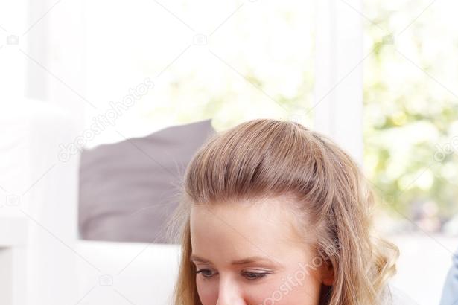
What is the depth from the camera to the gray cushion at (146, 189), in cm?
400.3
